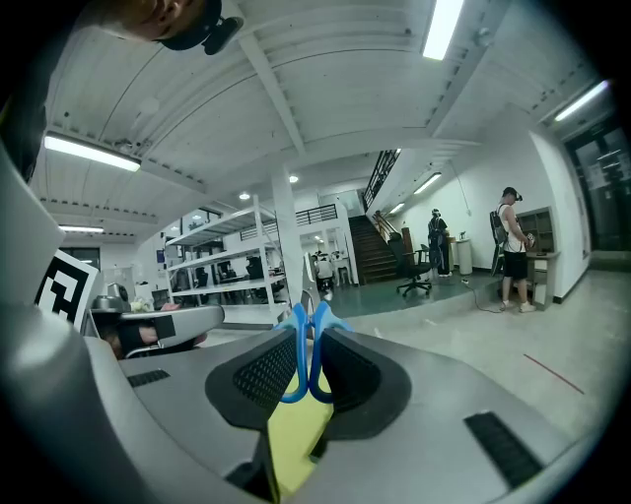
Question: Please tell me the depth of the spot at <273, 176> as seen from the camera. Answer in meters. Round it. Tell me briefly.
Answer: The depth of the spot at <273, 176> is 1.95 meters.

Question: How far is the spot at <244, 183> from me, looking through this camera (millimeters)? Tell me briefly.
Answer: The z-distance from the camera to the spot at <244, 183> is 2109 millimeters.

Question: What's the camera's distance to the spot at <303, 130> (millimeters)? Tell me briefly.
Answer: Measured from the camera, the spot at <303, 130> is 1573 millimeters away.

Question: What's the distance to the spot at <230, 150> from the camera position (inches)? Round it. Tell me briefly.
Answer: In camera coordinates, the spot at <230, 150> has a depth of 64 inches.

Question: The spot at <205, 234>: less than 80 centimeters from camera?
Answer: Nope

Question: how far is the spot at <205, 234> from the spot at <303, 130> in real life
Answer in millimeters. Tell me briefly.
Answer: Measured point to point, the spot at <303, 130> and the spot at <205, 234> are 1979 millimeters apart.

